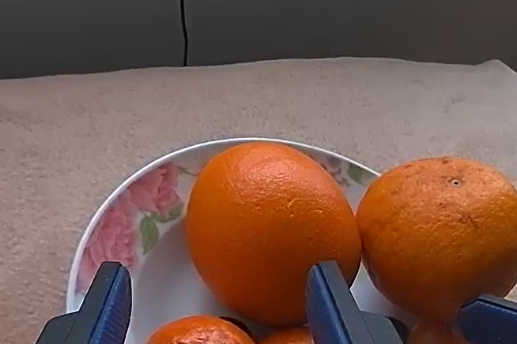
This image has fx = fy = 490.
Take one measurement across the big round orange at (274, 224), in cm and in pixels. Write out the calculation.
Physical size: about 6.1 cm
Endpoints: (205, 282), (332, 178)
Apparent size = sqrt((332 - 205)^2 + (282 - 178)^2) = 164 px
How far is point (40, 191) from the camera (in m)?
0.22
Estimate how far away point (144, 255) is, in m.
0.19
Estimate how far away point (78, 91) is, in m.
0.28
